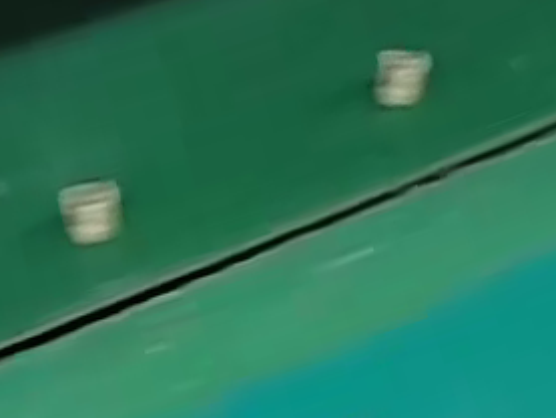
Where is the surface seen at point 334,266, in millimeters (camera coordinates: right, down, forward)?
(22, 22, 484)

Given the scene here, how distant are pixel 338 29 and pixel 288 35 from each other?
1.03 inches

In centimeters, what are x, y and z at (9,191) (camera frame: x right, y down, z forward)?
(-10.6, -0.7, 47.2)

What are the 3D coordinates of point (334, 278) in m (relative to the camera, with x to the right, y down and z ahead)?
(0.022, 0.027, 0.485)

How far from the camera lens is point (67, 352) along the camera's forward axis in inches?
17.57

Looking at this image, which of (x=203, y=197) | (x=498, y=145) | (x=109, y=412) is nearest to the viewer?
(x=109, y=412)

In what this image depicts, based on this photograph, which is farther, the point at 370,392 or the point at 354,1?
the point at 354,1

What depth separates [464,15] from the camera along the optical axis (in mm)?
606

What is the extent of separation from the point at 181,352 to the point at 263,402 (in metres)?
0.040

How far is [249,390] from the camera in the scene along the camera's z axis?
481 millimetres

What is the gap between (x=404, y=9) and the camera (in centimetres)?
61.3

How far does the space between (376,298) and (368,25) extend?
0.181m

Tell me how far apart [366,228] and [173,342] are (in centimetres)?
8.9

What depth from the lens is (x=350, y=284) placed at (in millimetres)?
487

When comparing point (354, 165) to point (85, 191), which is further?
point (354, 165)

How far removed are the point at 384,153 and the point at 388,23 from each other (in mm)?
70

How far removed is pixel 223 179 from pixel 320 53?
85 mm

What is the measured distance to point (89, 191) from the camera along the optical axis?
0.457 m

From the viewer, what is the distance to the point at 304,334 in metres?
0.485

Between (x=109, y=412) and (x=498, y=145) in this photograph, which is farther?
(x=498, y=145)

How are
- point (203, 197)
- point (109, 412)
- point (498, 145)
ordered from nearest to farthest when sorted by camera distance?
point (109, 412) → point (498, 145) → point (203, 197)

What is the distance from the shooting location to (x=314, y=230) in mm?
474

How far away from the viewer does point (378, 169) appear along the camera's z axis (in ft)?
1.946
